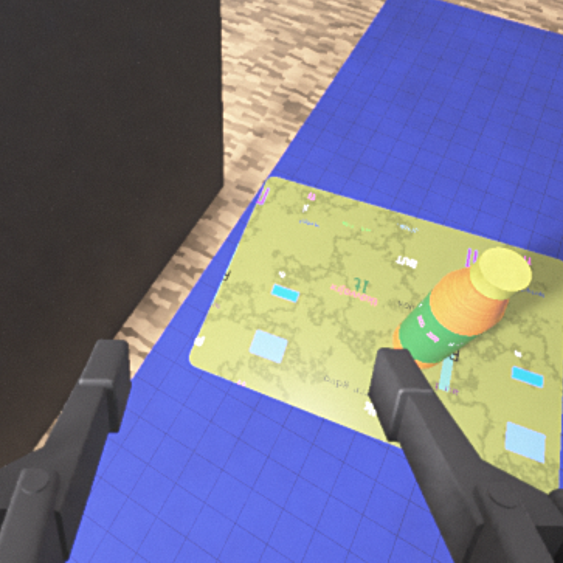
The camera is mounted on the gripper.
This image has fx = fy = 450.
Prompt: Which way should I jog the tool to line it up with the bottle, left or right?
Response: right

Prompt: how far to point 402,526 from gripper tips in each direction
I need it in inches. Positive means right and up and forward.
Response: 5.0, -9.4, 4.7

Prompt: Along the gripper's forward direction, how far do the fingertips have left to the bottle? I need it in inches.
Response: 6.2

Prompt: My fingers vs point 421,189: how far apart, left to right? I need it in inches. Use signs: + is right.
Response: 8.0

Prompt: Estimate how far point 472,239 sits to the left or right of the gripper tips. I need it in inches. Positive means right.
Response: 9.5

